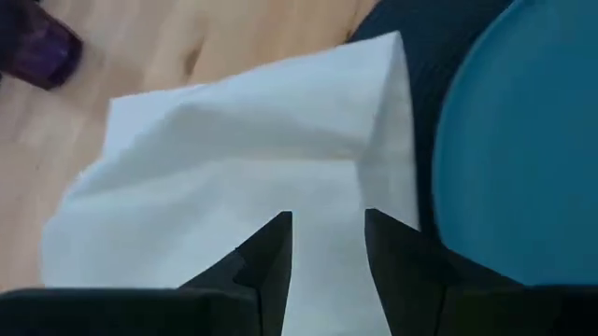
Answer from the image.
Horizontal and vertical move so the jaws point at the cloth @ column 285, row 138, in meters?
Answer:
Left: 0.019 meters / up: 0.014 meters.
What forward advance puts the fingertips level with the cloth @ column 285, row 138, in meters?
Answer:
0.071 meters.
